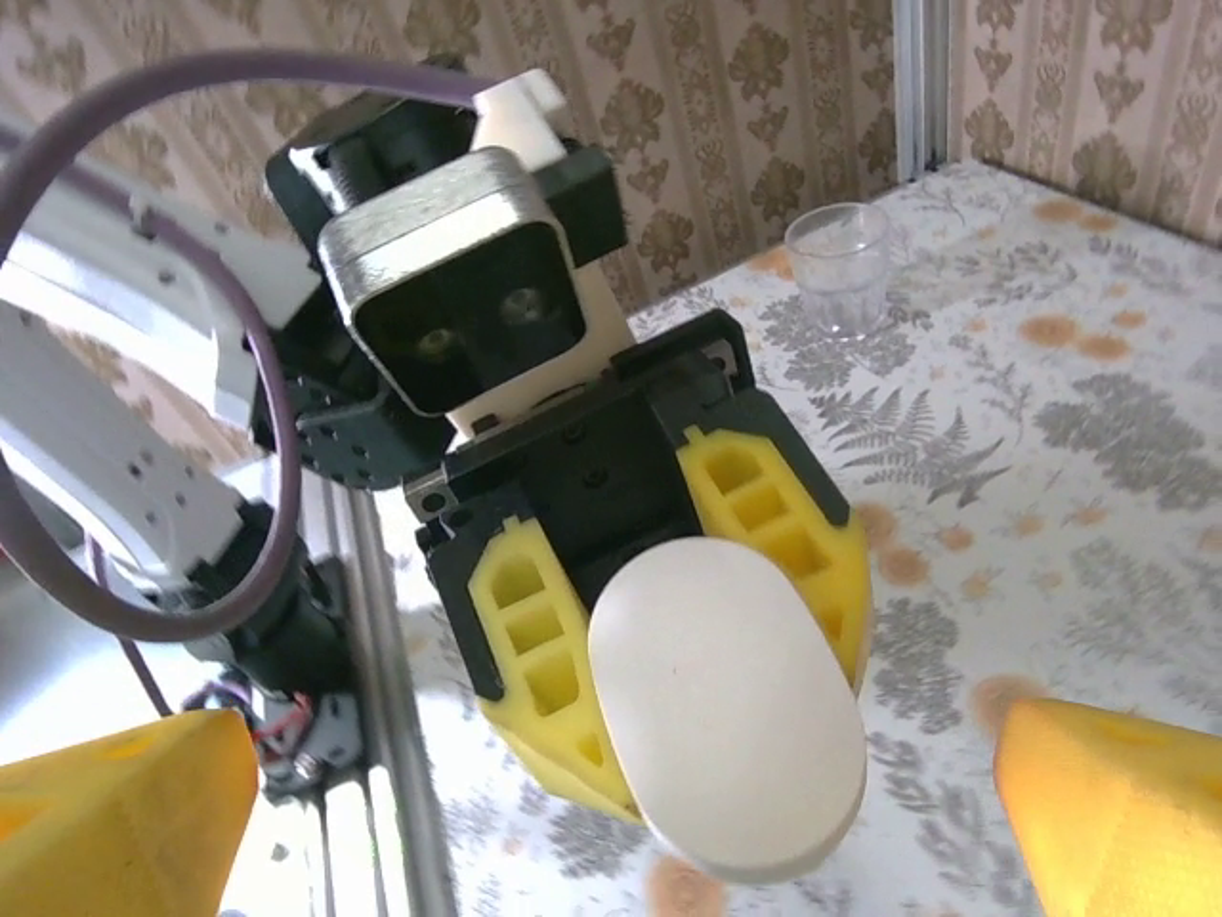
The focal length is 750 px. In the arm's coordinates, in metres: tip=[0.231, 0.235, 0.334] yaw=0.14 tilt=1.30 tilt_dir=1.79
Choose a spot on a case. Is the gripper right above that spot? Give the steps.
Case: pixel (726, 736)
Going straight down, the gripper lands at: (686, 840)
Offset right in the picture ≈ 0.009 m
Offset up in the picture ≈ 0.014 m
Picture right, in the arm's axes = (cos(yaw), sin(yaw)) = (cos(0.14), sin(0.14)) = (0.990, 0.140)
Picture up, in the arm's axes = (-sin(yaw), cos(yaw)) = (-0.140, 0.990)
Move = offset right × picture right + offset up × picture up = 0.009 × (0.990, 0.140) + 0.014 × (-0.140, 0.990) = (0.007, 0.015) m
Goal = tip + move = (0.231, 0.235) + (0.007, 0.015) = (0.238, 0.250) m
Distance to move = √(0.007² + 0.015²) = 0.017 m
Lined up (within 0.02 m)? 0.017 < 0.02, so yes
